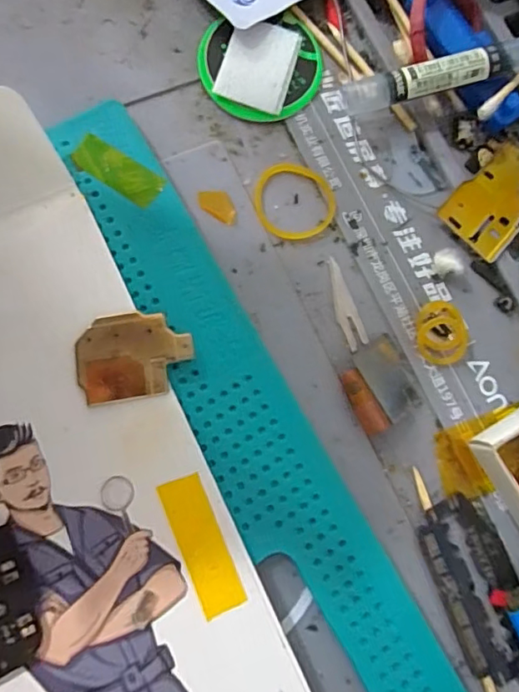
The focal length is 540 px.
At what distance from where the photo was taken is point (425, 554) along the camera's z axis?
145 millimetres

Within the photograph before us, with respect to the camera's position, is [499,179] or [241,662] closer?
[241,662]

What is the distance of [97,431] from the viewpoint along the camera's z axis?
0.133 m

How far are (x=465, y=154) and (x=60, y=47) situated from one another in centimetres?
12.7

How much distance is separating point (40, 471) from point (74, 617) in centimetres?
3.2

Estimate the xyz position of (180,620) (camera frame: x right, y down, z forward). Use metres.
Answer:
(-0.017, 0.060, 0.132)

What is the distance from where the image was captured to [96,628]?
131 millimetres

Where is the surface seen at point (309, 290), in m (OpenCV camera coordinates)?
(0.014, -0.017, 0.150)

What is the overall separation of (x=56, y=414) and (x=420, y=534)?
96 mm

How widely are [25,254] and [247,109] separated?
0.243ft

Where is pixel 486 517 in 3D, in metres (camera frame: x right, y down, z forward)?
(0.061, 0.044, 0.149)

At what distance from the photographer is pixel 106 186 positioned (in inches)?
5.50

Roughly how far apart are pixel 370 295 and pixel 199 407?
57mm

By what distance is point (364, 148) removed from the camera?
0.154 meters

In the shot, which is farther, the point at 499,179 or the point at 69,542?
the point at 499,179

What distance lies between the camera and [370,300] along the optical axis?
0.151 m

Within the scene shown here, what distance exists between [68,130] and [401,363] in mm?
112

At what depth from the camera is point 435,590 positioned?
14.4cm

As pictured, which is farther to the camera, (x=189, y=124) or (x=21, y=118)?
(x=189, y=124)

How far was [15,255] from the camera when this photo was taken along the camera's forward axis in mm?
135

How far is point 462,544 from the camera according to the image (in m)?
0.146
